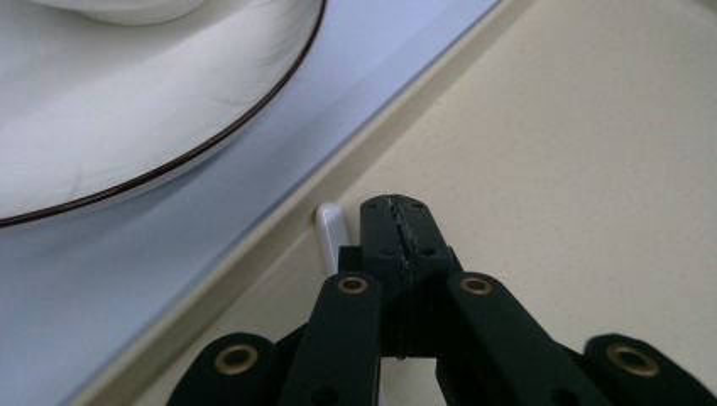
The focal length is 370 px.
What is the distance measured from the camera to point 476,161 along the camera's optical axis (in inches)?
5.32

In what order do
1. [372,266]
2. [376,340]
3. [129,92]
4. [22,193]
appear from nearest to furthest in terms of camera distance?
[376,340], [372,266], [22,193], [129,92]

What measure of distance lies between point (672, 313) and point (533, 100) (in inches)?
3.57

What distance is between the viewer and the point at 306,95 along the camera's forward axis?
141mm

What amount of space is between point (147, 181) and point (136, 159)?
0.028 meters

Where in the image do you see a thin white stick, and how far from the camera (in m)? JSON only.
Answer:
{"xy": [330, 229], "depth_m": 0.113}

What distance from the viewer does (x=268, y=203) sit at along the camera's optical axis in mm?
120

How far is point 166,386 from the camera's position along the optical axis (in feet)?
0.307

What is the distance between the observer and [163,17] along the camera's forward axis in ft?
0.412

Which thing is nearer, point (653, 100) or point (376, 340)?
point (376, 340)

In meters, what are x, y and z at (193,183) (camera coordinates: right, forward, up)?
(-0.054, 0.120, 0.006)

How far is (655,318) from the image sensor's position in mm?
120

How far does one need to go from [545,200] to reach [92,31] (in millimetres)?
170

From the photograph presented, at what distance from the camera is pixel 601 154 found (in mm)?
145

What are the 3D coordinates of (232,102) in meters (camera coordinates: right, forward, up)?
(-0.040, 0.117, 0.032)

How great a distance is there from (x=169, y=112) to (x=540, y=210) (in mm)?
130

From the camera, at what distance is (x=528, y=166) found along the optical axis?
0.137 meters

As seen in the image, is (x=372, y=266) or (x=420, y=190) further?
(x=420, y=190)
